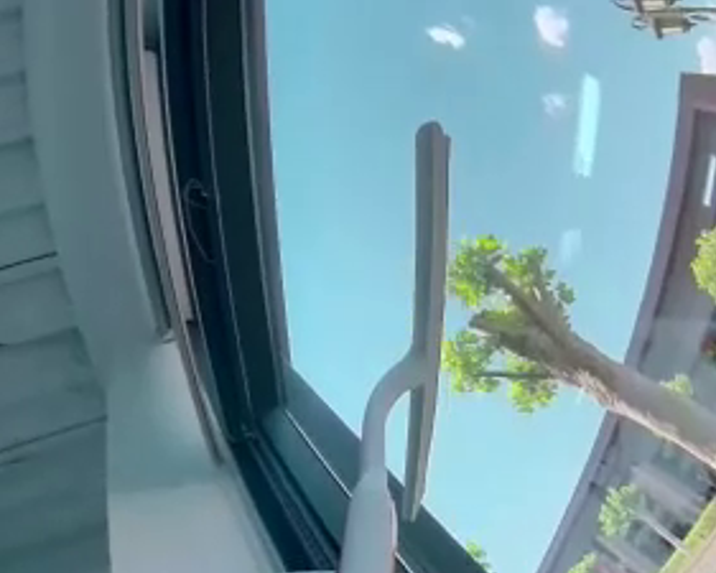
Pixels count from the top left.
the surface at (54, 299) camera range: 1210 mm
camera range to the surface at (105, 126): 989 mm
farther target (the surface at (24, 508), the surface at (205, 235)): The surface at (24, 508)
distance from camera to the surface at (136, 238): 1072 mm
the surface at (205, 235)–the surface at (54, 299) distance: 1133 mm
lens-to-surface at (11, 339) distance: 1143 mm
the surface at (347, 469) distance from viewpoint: 505 mm
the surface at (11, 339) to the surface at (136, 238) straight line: 689 mm
